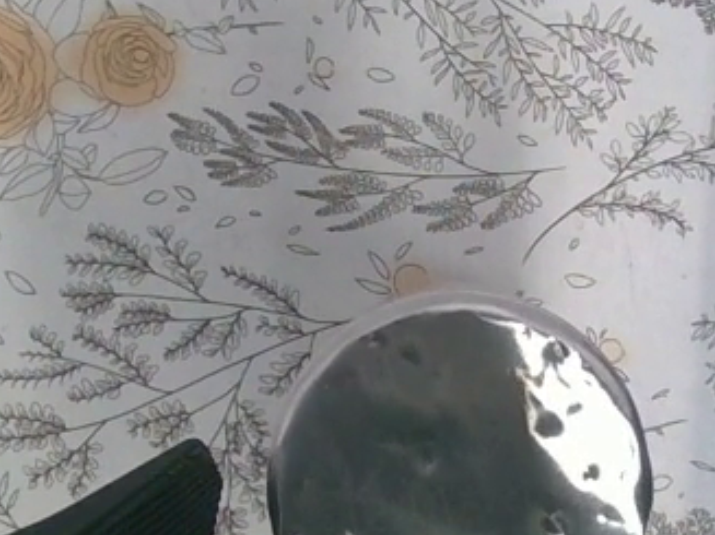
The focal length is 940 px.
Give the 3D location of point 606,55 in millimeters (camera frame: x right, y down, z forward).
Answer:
(75, -63, 278)

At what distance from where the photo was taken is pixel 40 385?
29.3 centimetres

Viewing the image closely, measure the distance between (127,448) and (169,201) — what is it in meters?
0.075

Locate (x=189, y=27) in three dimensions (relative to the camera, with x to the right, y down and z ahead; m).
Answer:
(-0.047, -0.069, 0.290)

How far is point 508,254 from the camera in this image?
28.1 centimetres

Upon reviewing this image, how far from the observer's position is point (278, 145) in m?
0.287

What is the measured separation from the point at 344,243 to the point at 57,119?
0.090 metres

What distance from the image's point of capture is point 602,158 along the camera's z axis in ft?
0.913

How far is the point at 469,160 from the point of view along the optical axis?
0.925 ft

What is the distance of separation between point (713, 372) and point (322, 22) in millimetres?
157

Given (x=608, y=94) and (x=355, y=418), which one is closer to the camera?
(x=355, y=418)

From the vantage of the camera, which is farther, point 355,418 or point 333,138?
point 333,138

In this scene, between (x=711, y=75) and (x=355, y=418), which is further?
(x=711, y=75)

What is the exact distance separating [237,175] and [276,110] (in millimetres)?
22

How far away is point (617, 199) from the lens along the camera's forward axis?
278 mm

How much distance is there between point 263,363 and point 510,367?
0.163 m

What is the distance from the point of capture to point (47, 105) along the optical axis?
293 millimetres

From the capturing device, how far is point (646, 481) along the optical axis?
0.132 meters

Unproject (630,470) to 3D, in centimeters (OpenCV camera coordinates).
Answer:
(4.0, 2.9, 13.1)

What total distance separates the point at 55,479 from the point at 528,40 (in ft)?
0.631

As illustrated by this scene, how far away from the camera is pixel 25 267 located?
0.293 metres
